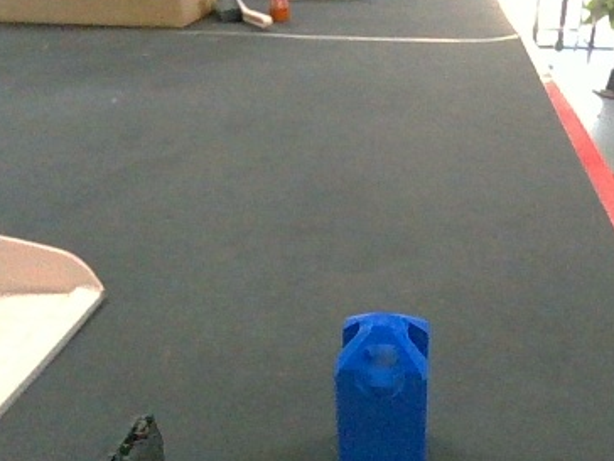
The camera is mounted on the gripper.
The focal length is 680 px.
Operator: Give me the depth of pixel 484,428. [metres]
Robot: 0.378 metres from the camera.
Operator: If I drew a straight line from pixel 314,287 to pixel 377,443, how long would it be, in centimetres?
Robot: 22.3 centimetres
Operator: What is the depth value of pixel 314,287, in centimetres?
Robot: 53.9 centimetres, roughly.
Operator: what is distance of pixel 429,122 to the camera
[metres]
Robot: It's roughly 0.917 metres from the lens.
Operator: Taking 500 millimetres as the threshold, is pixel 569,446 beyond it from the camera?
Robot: Nope.
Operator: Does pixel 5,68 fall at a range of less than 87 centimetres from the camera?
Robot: Nope.
